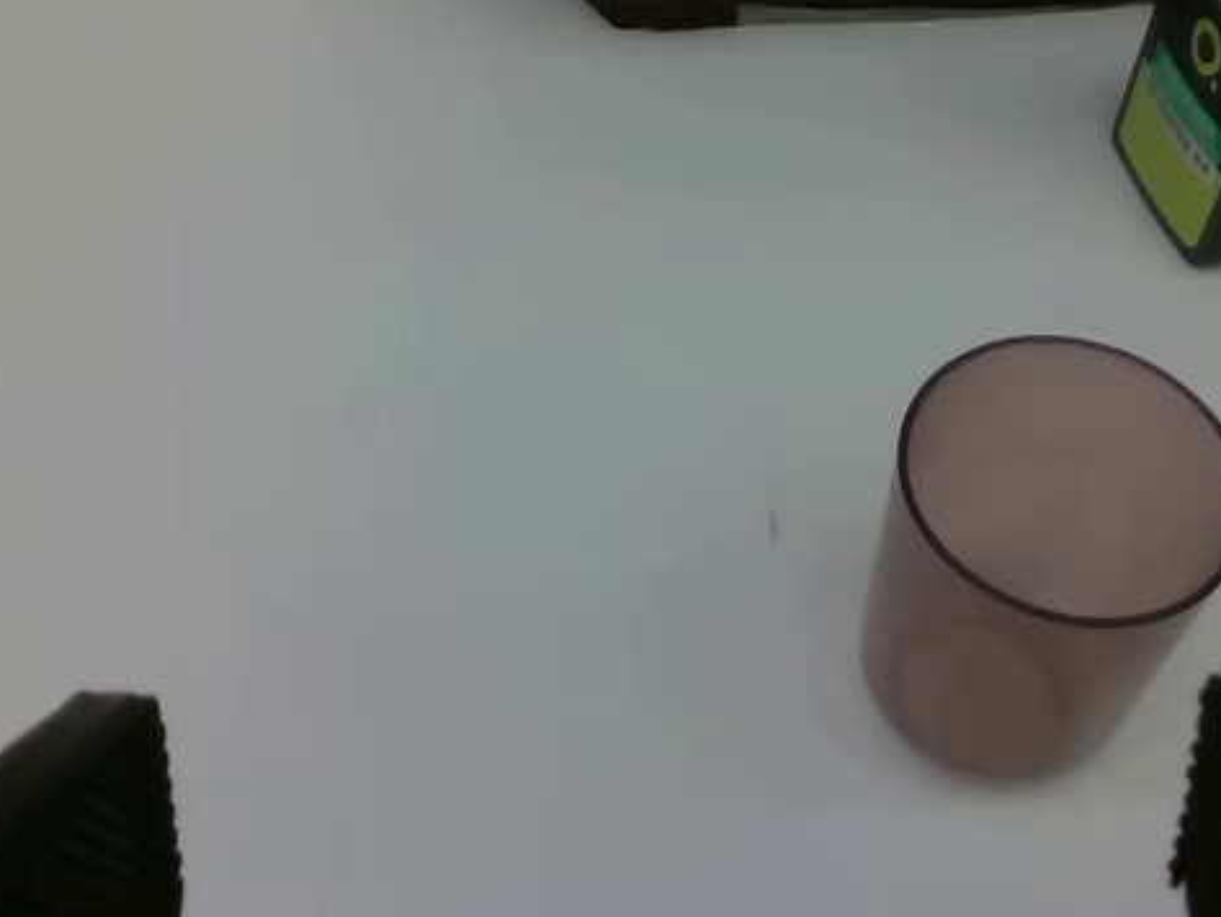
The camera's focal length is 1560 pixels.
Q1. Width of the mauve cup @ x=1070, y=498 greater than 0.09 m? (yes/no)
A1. no

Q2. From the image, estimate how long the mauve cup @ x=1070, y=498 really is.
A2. around 0.103 m

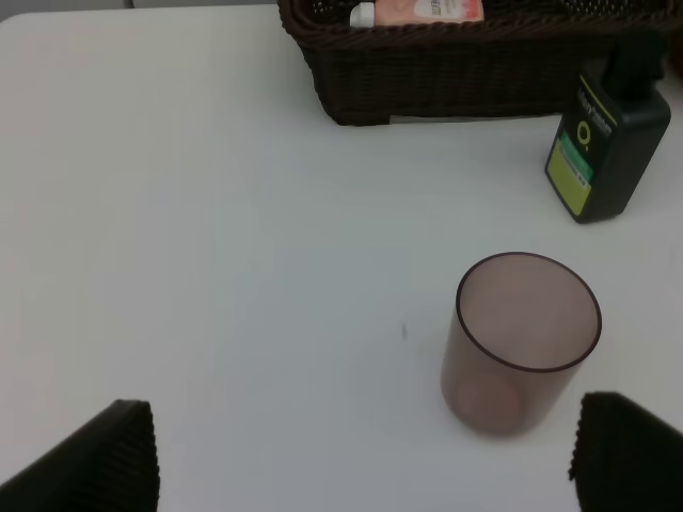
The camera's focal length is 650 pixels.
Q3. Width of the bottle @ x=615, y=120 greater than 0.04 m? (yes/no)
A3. yes

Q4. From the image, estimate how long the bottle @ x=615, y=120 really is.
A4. around 0.135 m

